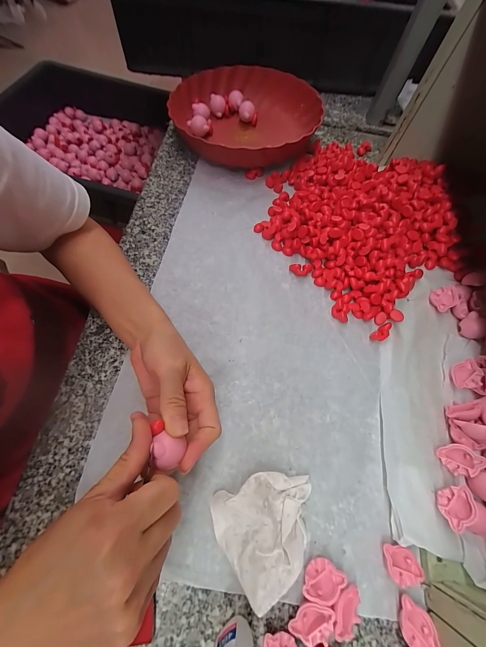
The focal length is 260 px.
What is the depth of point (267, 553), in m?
0.224
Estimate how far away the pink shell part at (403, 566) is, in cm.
23.9
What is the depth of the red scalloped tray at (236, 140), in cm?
43.9
